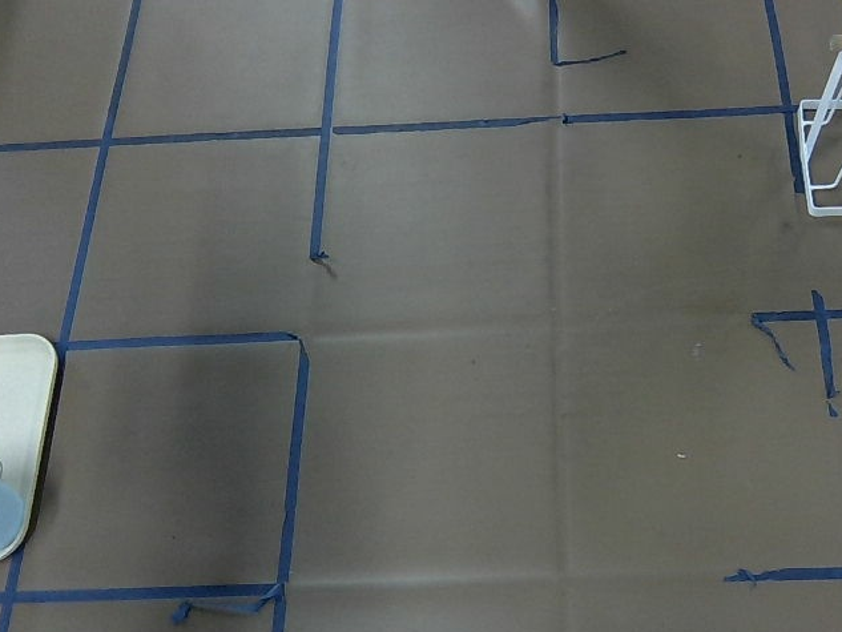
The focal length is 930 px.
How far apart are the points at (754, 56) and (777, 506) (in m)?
0.49
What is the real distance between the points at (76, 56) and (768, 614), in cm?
94.3
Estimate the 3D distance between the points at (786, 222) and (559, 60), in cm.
31.0
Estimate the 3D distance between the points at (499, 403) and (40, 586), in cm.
42.9
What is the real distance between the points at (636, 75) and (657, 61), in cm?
2.8
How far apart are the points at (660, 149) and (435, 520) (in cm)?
43.8
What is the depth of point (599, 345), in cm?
87.3
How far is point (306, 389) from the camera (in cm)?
87.0
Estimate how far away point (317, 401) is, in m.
0.87
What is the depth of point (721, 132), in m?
0.96
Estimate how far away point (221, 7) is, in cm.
108.6
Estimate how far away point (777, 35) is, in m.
1.01
